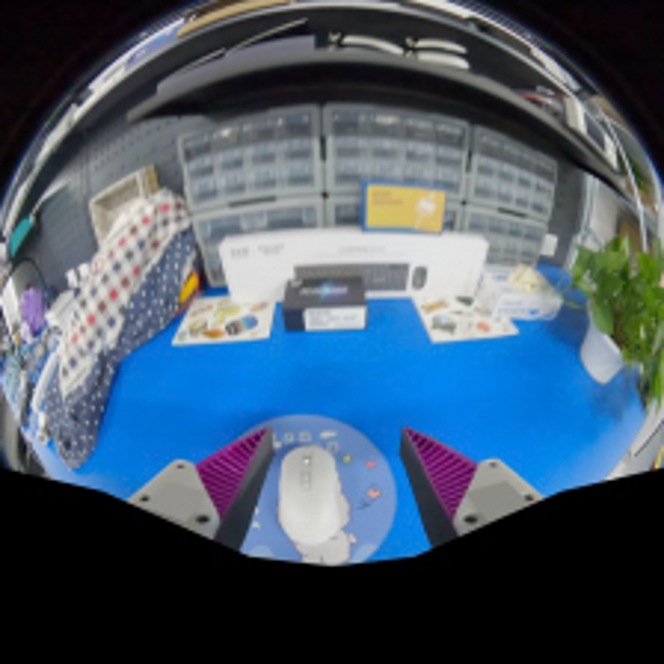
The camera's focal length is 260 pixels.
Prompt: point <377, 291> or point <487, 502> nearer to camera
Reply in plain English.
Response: Point <487, 502> is closer to the camera.

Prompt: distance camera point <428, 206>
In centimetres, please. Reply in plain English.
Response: About 39.2 centimetres.

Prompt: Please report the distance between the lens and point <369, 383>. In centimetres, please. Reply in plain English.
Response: I'd estimate 36.8 centimetres.

